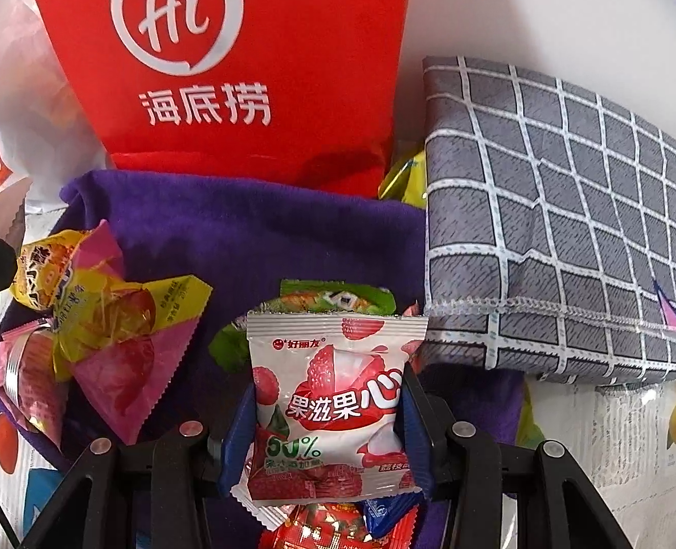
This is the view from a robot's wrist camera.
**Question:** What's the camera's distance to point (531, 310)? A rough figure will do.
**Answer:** ~13 cm.

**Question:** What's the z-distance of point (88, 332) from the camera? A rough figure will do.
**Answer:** ~12 cm.

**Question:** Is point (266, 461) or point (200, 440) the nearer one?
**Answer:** Point (200, 440).

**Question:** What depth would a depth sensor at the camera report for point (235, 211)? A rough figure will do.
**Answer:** ~20 cm.

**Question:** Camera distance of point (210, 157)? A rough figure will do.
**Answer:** ~19 cm.

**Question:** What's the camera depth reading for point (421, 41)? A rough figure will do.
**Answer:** ~20 cm.

